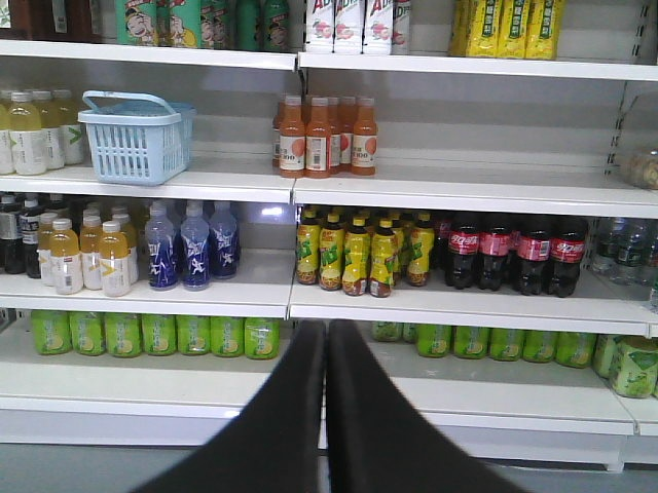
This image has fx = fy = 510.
Do you think the spot at pixel (x=503, y=37) or the spot at pixel (x=467, y=242) is closer to the camera?
=> spot at pixel (x=503, y=37)
How far is the spot at pixel (x=322, y=302) from me, looking through this camera (meters)? A rough figure will do. Just the number.
=> 1.3
Is the spot at pixel (x=323, y=101) further away from the camera than the spot at pixel (x=595, y=238)? Yes or no?
=> no
For this image, determine the depth of the spot at pixel (x=600, y=344). (in meters) A rough figure will do. Just the number.
=> 1.4
Can you tell how far the spot at pixel (x=212, y=102) is from the camera (meters)? A rough figure will do. Just the number.
=> 1.5
